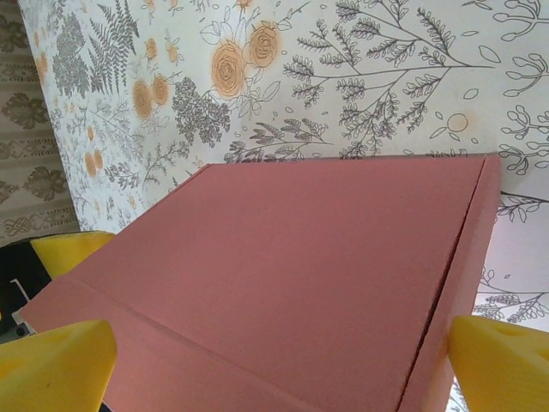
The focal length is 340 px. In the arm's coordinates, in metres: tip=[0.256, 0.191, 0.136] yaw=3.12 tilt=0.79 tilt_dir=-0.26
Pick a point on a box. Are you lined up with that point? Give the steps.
Box: at (292, 283)
Going straight down, the gripper lands at: (311, 312)
Error right in the image ≈ -0.016 m
Error up in the image ≈ 0.001 m
Image right, in the arm's axes = (cos(yaw), sin(yaw)) = (cos(3.12), sin(3.12)) = (-1.000, 0.022)
Image up, in the arm's axes = (-sin(yaw), cos(yaw)) = (-0.022, -1.000)
Move = error right × image right + error up × image up = -0.016 × (-1.000, 0.022) + 0.001 × (-0.022, -1.000) = (0.016, -0.001) m
New position = tip + move = (0.256, 0.191) + (0.016, -0.001) = (0.272, 0.190) m
Distance to move = √(0.016² + (-0.001)²) = 0.016 m
Lined up (within 0.02 m)? 0.016 < 0.02, so yes
